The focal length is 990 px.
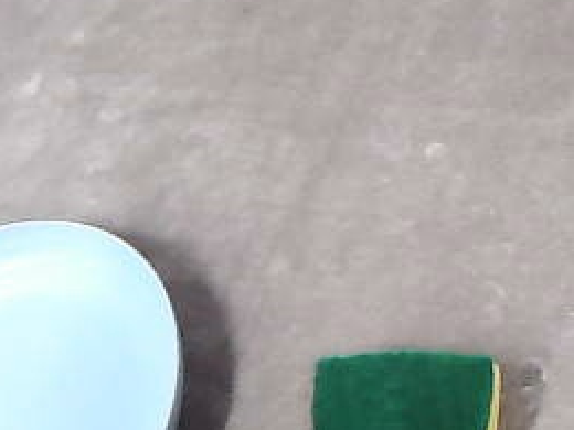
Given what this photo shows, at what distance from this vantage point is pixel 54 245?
475mm

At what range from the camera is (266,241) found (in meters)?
0.452

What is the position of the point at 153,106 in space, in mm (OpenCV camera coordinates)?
(-68, -55, 537)

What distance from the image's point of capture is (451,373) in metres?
0.336

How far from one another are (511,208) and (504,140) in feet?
0.121

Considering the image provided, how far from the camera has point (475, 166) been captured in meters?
0.427

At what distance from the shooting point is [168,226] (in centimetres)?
48.2

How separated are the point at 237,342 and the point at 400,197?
3.74 inches

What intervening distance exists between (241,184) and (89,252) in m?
0.077

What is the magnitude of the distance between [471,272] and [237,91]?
178mm

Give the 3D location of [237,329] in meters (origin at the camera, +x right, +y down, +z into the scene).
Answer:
(-0.022, 0.049, 0.429)

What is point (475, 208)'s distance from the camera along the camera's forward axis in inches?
16.31

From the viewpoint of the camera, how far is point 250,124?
0.499 metres

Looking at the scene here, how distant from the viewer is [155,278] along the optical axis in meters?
0.423

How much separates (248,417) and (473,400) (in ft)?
0.354

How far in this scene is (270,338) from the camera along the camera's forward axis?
419 millimetres

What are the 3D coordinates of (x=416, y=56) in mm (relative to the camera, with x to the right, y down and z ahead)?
(62, -75, 481)
